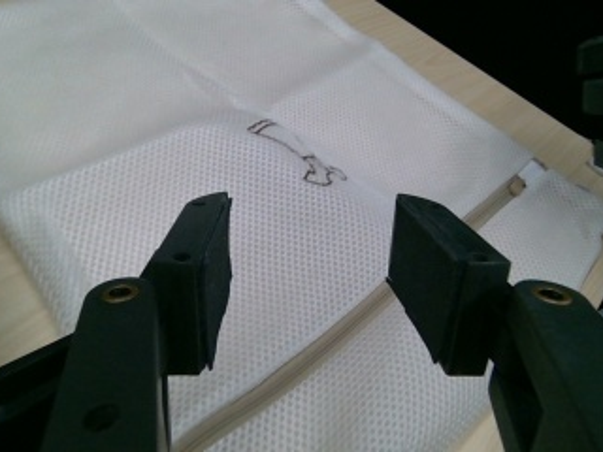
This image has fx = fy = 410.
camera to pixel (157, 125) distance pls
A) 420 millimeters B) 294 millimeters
B
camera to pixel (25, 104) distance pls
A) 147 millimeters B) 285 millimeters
B
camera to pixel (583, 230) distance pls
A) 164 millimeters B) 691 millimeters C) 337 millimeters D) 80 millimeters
C
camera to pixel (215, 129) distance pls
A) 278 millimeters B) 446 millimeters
A
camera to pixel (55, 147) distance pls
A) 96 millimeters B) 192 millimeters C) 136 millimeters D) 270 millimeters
D
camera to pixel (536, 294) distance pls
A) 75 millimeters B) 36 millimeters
A
